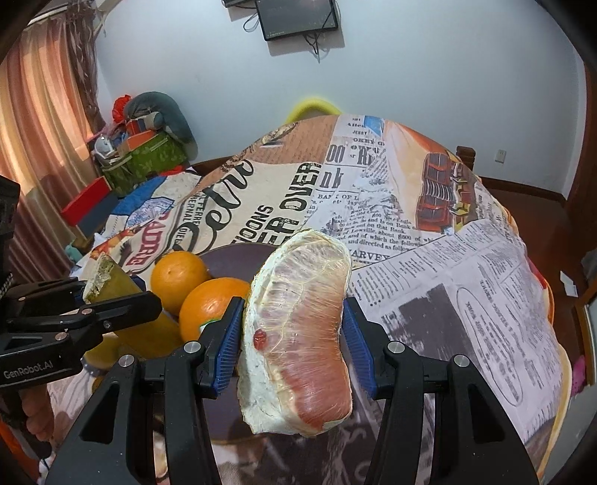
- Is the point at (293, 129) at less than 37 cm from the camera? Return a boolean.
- false
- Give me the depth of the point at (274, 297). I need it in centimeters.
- 11.0 cm
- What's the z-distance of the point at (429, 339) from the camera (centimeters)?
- 14.9 cm
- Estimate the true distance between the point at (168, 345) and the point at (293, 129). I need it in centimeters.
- 48.7 cm
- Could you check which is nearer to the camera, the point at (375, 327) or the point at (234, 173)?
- the point at (375, 327)
